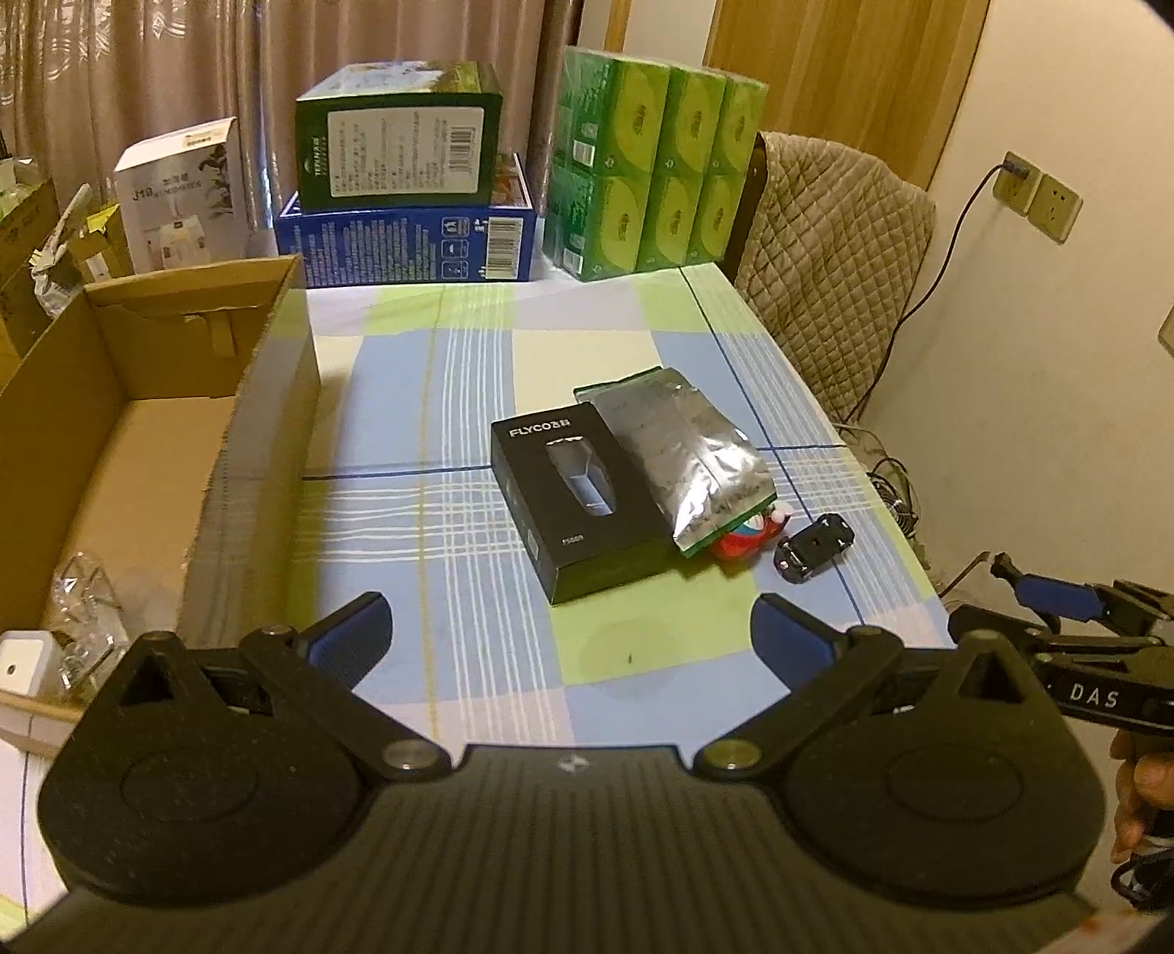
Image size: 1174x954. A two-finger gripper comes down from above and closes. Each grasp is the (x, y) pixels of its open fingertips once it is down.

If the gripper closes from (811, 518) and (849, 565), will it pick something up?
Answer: Yes

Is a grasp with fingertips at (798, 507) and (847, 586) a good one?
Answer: Yes

